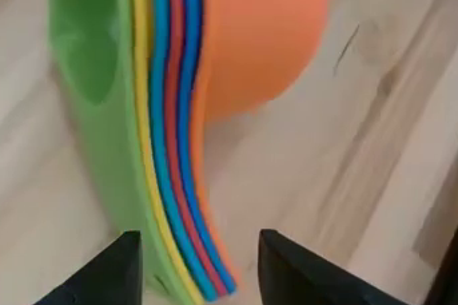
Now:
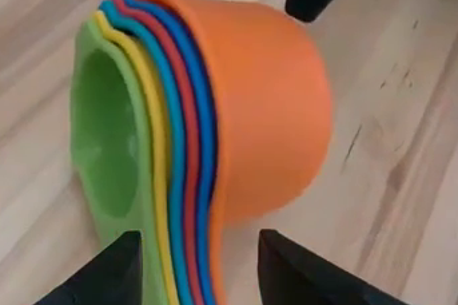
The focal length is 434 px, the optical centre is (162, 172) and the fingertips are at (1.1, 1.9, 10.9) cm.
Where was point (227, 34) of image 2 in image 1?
out of view
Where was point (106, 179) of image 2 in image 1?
[85, 66]
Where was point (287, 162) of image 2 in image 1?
[277, 50]
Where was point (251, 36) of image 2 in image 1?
out of view
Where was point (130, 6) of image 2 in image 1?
out of view
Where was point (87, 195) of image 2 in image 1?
[65, 82]
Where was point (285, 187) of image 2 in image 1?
[272, 75]
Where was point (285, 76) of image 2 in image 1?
out of view
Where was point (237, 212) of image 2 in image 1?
[221, 101]
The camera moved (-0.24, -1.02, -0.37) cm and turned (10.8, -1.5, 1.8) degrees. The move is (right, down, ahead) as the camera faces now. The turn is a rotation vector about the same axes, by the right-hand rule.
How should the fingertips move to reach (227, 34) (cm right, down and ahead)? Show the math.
Same point in image 1: out of view, so can't triangulate
Depth by eye: about 12.2 cm
Right of the camera = (x - centre x) * depth / focal length = (227 - 162) * 12.2 / 434 = 1.8 cm
Down from the camera = (y - centre y) * depth / focal length = (34 - 172) * 12.2 / 434 = -3.9 cm
From the fingertips = (right, down, depth) - fingertips = (1.8, -3.9, 12.2) - (1.1, 1.9, 10.9) = (0.7, -5.8, 1.3) cm
Between the fingers? no
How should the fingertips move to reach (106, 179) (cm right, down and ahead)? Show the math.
Same point in image 1: (85, 66)
Lens distortion: small
With the camera's turn undone = (85, 66) rotated by (-10.8, 1.5, -1.8) degrees = (97, 152)
Disparity in y = 152 - 179 = -27 px
Pixels from centre = 152 - 172 = -20 px
Depth = (focal length * move down - pixels from centre * move ahead) / disparity = (434 * (-1.02) - (-20) * (-0.37)) / (-27) = (-442.68 - 7.4) / (-27) = -450.08 / (-27) = 16.7 cm
Right of the camera = (x - centre x) * depth / focal length = (106 - 162) * 16.7 / 434 = -2.2 cm
Down from the camera = (y - centre y) * depth / focal length = (179 - 172) * 16.7 / 434 = 0.3 cm
From the fingertips = (right, down, depth) - fingertips = (-2.2, 0.3, 16.7) - (1.1, 1.9, 10.9) = (-3.3, -1.6, 5.8) cm
Between the fingers? no
